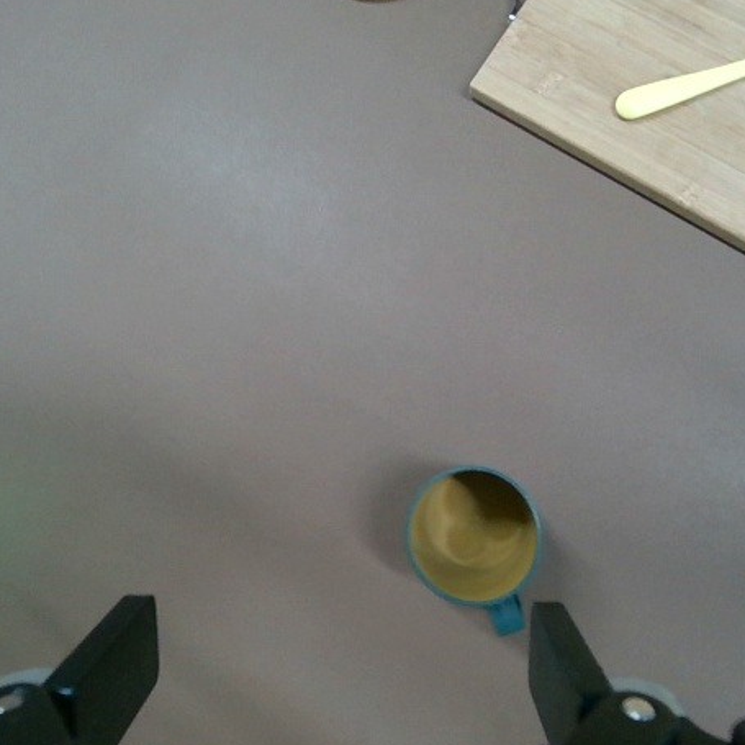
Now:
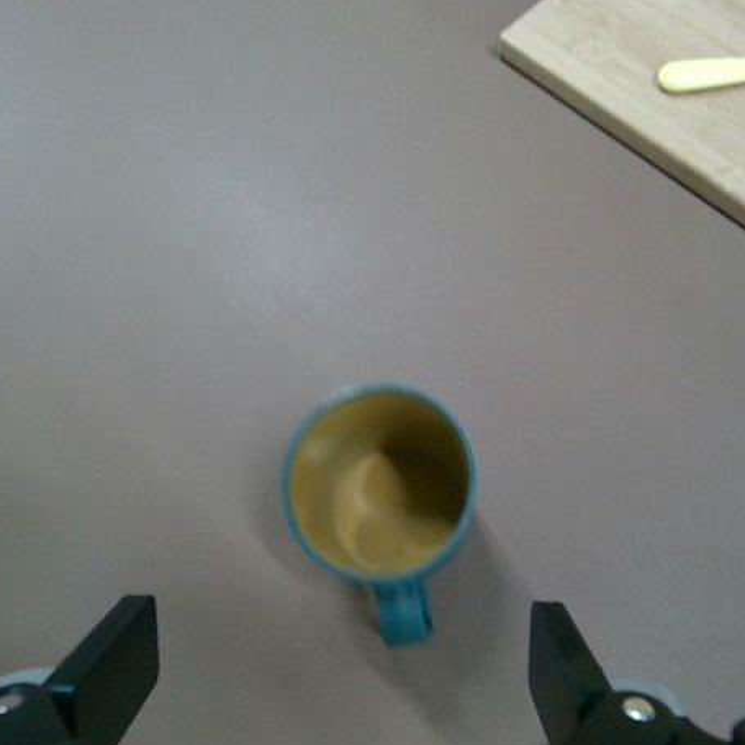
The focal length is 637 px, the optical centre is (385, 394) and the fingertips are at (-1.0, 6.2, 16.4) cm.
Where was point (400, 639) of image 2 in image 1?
[508, 631]
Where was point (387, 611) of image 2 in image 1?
[495, 617]
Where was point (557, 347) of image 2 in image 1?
[569, 365]
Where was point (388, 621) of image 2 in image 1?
[498, 622]
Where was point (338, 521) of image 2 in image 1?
[434, 536]
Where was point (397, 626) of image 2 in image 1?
[505, 624]
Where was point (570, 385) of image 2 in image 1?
[585, 395]
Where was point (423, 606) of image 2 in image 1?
[519, 609]
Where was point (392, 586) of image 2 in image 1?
[497, 604]
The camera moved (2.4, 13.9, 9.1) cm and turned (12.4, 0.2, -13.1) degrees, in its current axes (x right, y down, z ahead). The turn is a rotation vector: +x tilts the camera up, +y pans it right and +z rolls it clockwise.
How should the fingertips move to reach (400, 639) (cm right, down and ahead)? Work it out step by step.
Same point in image 1: (508, 631)
Lens distortion: small
Without the rotation = (508, 631) rotated by (-12.4, -0.2, 13.1) degrees = (440, 829)
Shift in y = 829 - 639 = 190 px
Pixels from centre = 829 - 394 = 435 px
Depth = (focal length * move down - pixels from centre * move ahead) / shift = (637 * 13.9 - 435 * 9.1) / 190 = (8854.3 - 3958.5) / 190 = 4895.8 / 190 = 25.8 cm
Right of the camera = (x - centre x) * depth / focal length = (400 - 385) * 25.8 / 637 = 0.6 cm
Down from the camera = (y - centre y) * depth / focal length = (639 - 394) * 25.8 / 637 = 9.9 cm
Offset = (right, down, depth) - fingertips = (0.6, 9.9, 25.8) - (-1.0, 6.2, 16.4) = (1.6, 3.7, 9.4) cm
Would closing now pinch that exact spot? no
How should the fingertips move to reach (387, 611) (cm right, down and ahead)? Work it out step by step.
Same point in image 1: (495, 617)
Lens distortion: small
Without the rotation = (495, 617) rotated by (-12.4, -0.2, 13.1) degrees = (429, 808)
Shift in y = 808 - 611 = 197 px
Pixels from centre = 808 - 394 = 414 px
Depth = (focal length * move down - pixels from centre * move ahead) / shift = (637 * 13.9 - 414 * 9.1) / 197 = (8854.3 - 3767.4) / 197 = 5086.9 / 197 = 25.8 cm
Right of the camera = (x - centre x) * depth / focal length = (387 - 385) * 25.8 / 637 = 0.1 cm
Down from the camera = (y - centre y) * depth / focal length = (611 - 394) * 25.8 / 637 = 8.8 cm
Offset = (right, down, depth) - fingertips = (0.1, 8.8, 25.8) - (-1.0, 6.2, 16.4) = (1.1, 2.6, 9.4) cm
Would closing now pinch that exact spot? no
